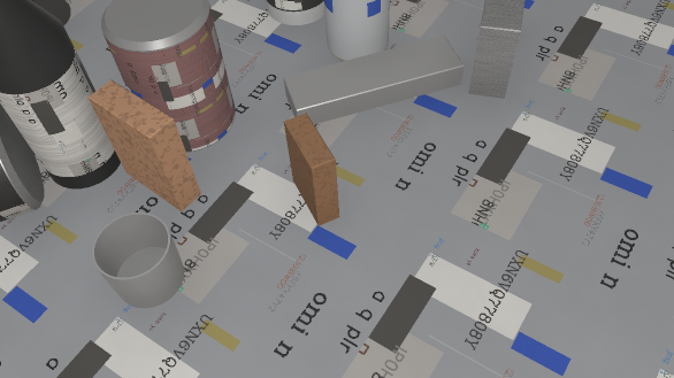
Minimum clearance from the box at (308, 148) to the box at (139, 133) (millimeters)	69
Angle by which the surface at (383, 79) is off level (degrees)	1
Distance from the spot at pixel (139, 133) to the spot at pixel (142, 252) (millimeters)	88
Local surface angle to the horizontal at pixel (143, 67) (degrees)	90
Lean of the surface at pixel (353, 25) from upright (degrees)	0
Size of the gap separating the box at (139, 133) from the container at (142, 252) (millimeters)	30
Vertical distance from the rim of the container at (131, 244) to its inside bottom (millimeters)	39
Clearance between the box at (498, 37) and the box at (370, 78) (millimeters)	7
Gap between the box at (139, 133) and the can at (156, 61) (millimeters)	11
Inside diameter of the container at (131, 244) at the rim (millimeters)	47
